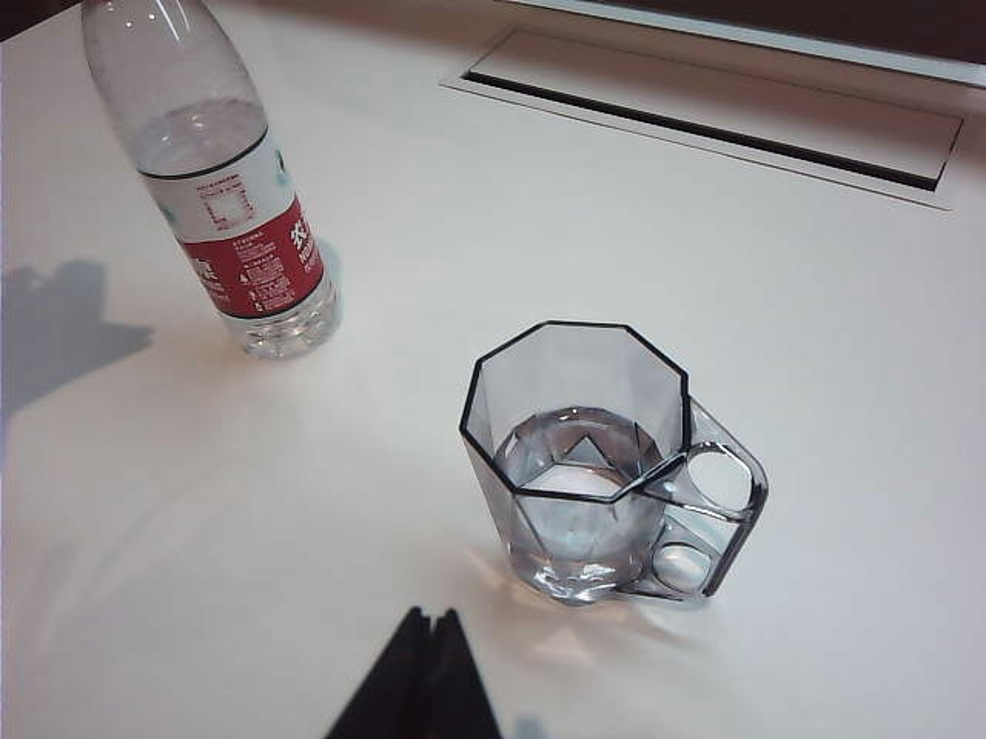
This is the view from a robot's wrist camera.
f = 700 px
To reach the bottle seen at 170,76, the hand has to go left.
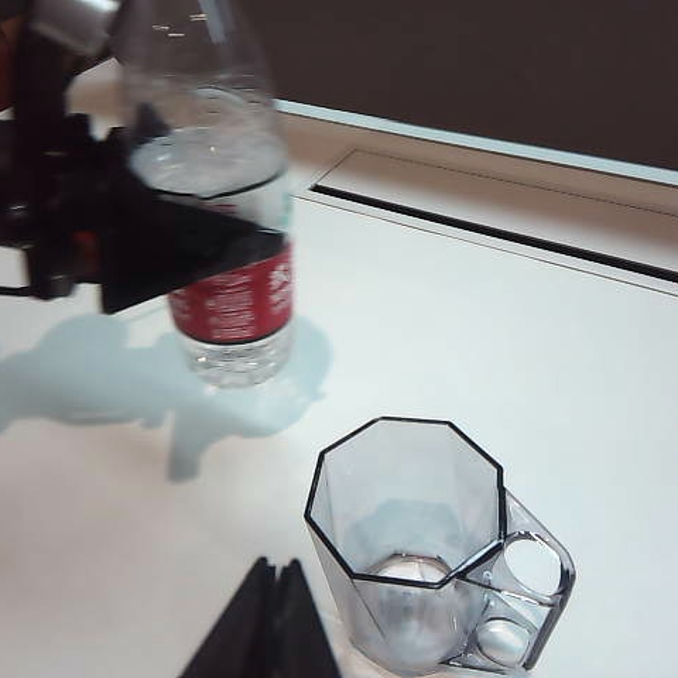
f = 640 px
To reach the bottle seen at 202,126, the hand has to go left.
